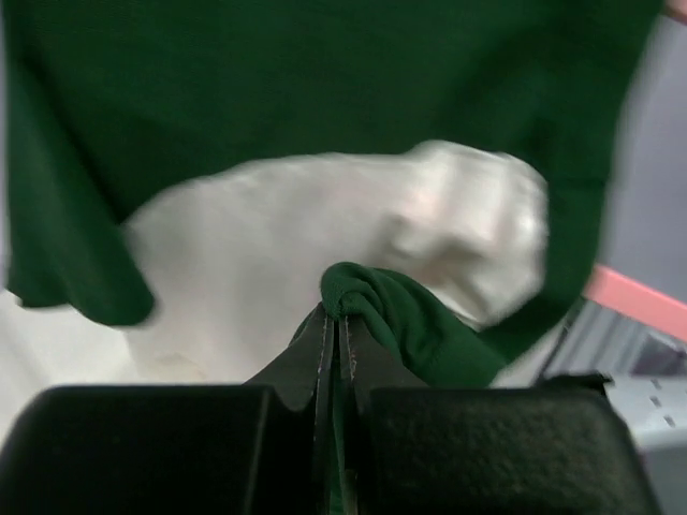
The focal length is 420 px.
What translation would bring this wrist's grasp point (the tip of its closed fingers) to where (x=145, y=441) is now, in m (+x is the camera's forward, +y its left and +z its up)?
(-0.117, 0.013, 0.005)

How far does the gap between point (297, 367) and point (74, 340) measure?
2.160 ft

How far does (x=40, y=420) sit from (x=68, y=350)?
69.2 centimetres

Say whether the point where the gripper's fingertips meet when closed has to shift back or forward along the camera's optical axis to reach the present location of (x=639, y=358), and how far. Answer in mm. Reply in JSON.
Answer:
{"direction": "forward", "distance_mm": 430}

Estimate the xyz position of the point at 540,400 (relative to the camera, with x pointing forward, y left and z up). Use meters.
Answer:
(0.034, -0.016, -0.011)

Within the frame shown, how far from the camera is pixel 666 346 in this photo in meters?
0.596

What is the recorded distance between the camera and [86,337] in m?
0.616

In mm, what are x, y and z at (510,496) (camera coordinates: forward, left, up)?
(30, -12, -17)

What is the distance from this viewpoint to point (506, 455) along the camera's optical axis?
0.031 meters

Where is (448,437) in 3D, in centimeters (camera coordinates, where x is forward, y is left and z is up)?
(3.9, -1.0, -1.6)

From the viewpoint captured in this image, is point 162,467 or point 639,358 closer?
point 162,467

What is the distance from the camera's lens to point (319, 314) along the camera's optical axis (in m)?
0.128

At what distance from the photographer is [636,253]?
0.554 m

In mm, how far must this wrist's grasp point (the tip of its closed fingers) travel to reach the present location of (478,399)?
115

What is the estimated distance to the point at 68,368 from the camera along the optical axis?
1.912 feet

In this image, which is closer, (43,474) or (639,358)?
(43,474)

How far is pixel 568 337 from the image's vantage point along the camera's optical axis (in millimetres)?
603

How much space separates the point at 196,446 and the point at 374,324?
87 millimetres

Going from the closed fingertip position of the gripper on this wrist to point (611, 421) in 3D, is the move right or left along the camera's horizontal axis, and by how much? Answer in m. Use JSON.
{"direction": "right", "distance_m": 0.023}

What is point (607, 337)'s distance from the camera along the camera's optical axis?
603 millimetres

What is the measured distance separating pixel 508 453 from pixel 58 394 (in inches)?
1.44

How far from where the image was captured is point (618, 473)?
3.0cm

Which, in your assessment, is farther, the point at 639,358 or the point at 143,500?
the point at 639,358

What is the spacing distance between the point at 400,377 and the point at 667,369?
66.7 cm

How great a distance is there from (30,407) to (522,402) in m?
0.040
